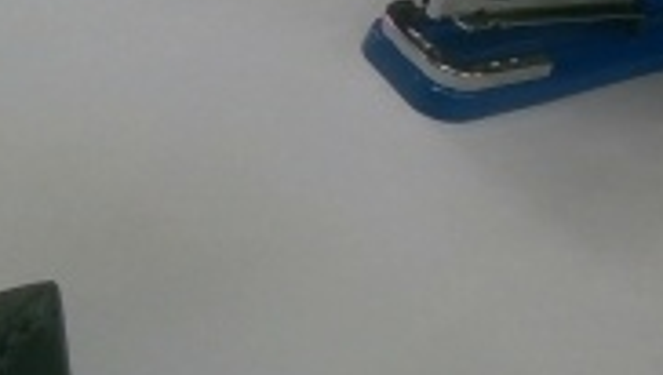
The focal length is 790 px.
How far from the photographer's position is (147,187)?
0.23 m

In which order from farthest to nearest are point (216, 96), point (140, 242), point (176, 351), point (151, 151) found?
1. point (216, 96)
2. point (151, 151)
3. point (140, 242)
4. point (176, 351)

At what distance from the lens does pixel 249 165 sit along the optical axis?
9.52 inches

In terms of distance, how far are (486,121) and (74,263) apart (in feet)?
0.48

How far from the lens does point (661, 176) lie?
0.887 feet

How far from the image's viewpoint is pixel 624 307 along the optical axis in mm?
219

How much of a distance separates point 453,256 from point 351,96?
0.260 ft

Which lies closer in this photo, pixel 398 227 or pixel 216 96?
pixel 398 227

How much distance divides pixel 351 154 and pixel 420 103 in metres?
0.04

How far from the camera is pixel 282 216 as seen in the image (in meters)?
0.23

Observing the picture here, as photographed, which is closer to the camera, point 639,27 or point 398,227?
point 398,227

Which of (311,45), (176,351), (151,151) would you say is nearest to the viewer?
(176,351)

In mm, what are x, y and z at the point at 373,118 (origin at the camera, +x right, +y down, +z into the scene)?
(14, -23, 270)

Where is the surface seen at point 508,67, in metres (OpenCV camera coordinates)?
(0.061, -0.041, 0.278)

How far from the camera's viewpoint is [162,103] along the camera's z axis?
25.8 cm

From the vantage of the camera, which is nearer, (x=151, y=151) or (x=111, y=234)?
(x=111, y=234)

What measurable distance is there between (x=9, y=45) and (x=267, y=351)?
148 millimetres

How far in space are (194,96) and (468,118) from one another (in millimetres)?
93

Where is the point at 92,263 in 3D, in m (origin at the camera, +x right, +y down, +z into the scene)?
(-0.061, 0.020, 0.202)

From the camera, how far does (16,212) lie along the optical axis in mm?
212

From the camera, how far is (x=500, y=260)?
226 millimetres

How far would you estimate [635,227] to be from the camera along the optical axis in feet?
0.81

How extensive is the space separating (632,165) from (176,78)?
158 millimetres
